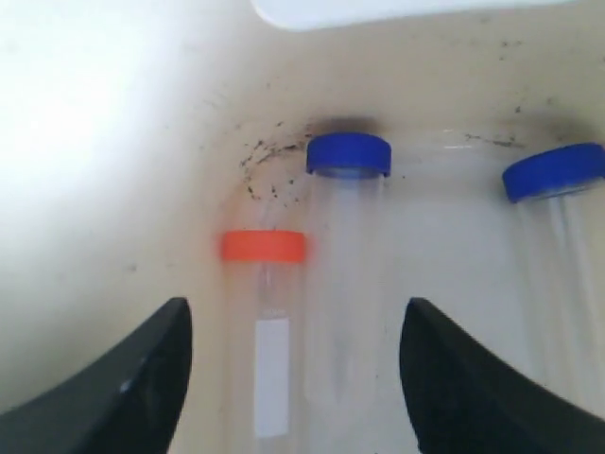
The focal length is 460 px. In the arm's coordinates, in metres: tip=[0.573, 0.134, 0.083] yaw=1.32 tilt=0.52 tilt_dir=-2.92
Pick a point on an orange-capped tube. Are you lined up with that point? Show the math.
Orange-capped tube: at (259, 288)
Going straight down, the gripper lands at: (343, 304)
Error right in the image ≈ -0.036 m
Error up in the image ≈ 0.005 m
Image right, in the arm's axes = (cos(yaw), sin(yaw)) = (cos(1.32), sin(1.32)) = (0.248, 0.969)
Image up, in the arm's axes = (-sin(yaw), cos(yaw)) = (-0.969, 0.248)
Move = error right × image right + error up × image up = -0.036 × (0.248, 0.969) + 0.005 × (-0.969, 0.248) = (-0.014, -0.034) m
Target = tip + move = (0.573, 0.134) + (-0.014, -0.034) = (0.559, 0.100) m
Length of the move = √((-0.014)² + (-0.034)²) = 0.037 m
Lined up (within 0.02 m)? 0.037 ≥ 0.02, so no
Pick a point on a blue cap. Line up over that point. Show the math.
Blue cap: at (560, 169)
Going straight down, the gripper lands at: (343, 304)
Error right in the image ≈ 0.081 m
Error up in the image ≈ 0.053 m
Image right, in the arm's axes = (cos(yaw), sin(yaw)) = (cos(1.32), sin(1.32)) = (0.248, 0.969)
Image up, in the arm's axes = (-sin(yaw), cos(yaw)) = (-0.969, 0.248)
Move = error right × image right + error up × image up = 0.081 × (0.248, 0.969) + 0.053 × (-0.969, 0.248) = (-0.031, 0.092) m
Target = tip + move = (0.573, 0.134) + (-0.031, 0.092) = (0.542, 0.226) m
Length of the move = √((-0.031)² + 0.092²) = 0.097 m
Already lined up (within 0.02 m)? 0.097 ≥ 0.02, so no
